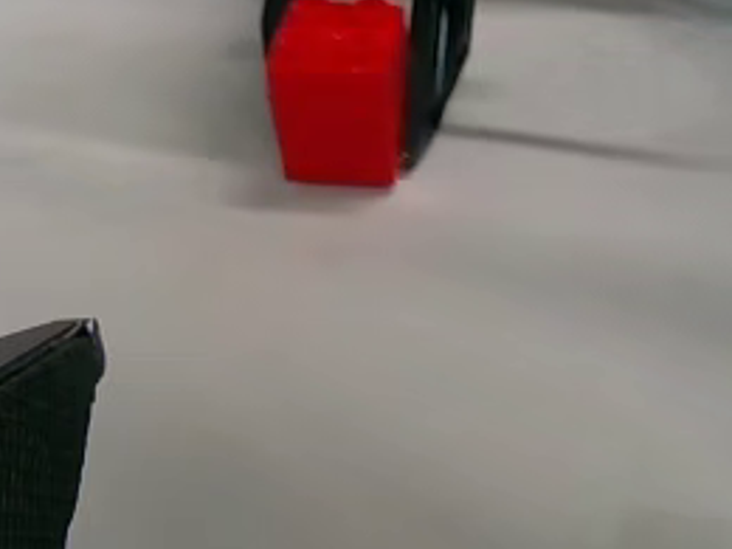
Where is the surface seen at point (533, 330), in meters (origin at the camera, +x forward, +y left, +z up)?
(0.258, -0.039, -0.013)

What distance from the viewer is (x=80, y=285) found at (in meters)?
0.283

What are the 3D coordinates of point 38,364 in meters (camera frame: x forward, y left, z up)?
(0.088, 0.026, -0.007)

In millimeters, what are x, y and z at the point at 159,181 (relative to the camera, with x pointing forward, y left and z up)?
(318, 59, 26)

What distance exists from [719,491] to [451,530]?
2.13 inches

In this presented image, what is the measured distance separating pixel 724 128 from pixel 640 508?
0.145 meters

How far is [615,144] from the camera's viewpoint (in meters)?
0.317

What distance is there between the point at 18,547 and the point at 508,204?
230 millimetres

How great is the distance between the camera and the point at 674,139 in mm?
318

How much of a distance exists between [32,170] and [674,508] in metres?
0.206

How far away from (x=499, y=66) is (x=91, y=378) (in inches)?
10.83

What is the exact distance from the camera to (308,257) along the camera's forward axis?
11.26 inches

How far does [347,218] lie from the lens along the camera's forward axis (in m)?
0.298

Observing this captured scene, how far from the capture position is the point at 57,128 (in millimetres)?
344

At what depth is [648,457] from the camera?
0.741 ft

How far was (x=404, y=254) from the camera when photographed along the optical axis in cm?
28.3

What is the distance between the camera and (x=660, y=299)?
26.5 centimetres
